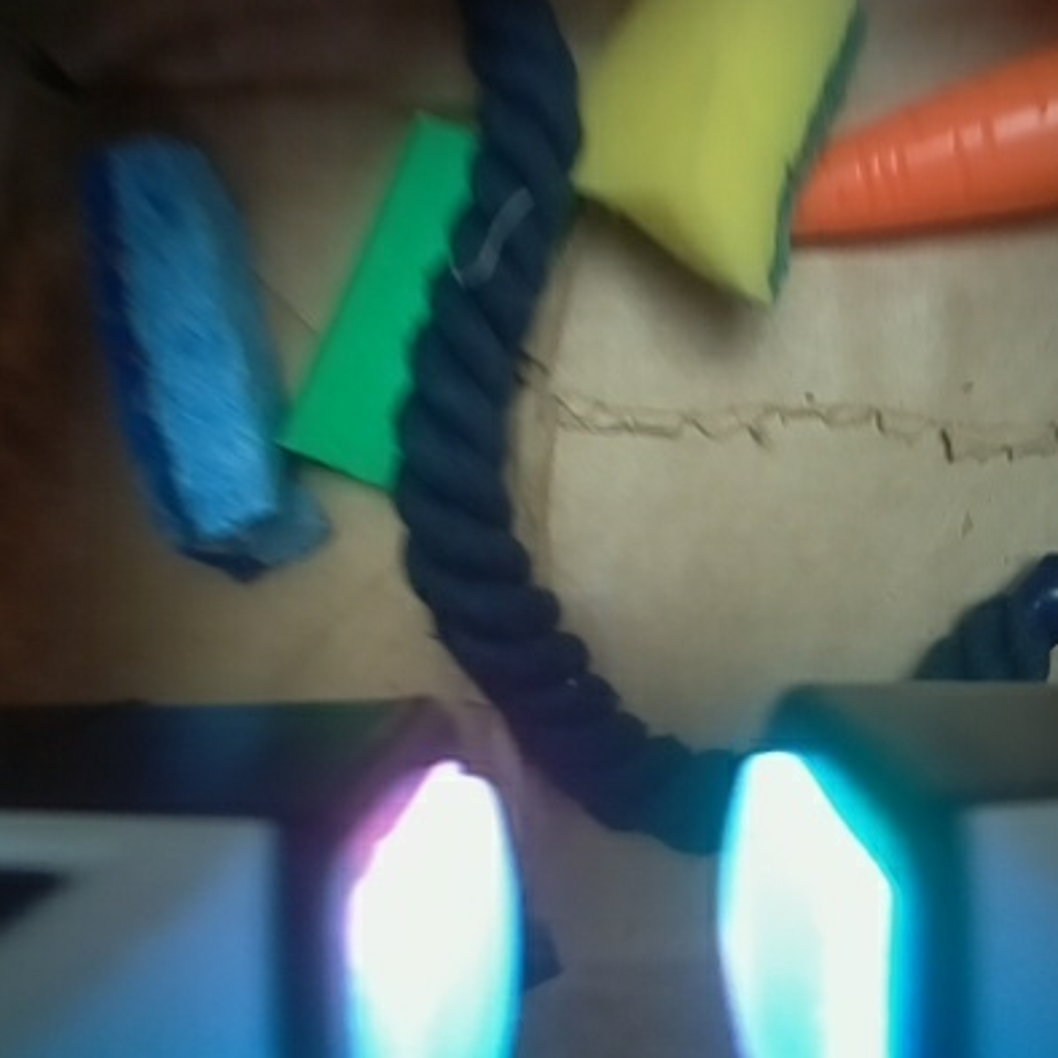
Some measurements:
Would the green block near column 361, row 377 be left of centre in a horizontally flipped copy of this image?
no
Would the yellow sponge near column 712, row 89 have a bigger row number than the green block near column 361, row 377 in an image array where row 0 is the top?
no
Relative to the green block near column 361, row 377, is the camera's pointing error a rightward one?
yes
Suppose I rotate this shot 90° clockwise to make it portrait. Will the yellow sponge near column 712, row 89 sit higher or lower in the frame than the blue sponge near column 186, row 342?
lower
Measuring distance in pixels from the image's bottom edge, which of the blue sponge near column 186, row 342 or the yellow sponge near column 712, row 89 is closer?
the blue sponge
